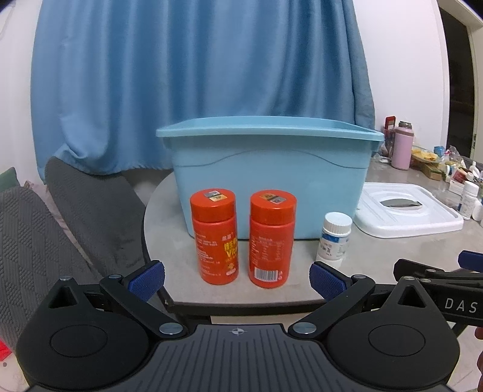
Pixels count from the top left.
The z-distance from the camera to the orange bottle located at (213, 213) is 22.7 cm.
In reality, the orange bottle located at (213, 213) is 4.6 cm wide.
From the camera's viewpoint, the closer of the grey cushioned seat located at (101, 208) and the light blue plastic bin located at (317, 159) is the light blue plastic bin.
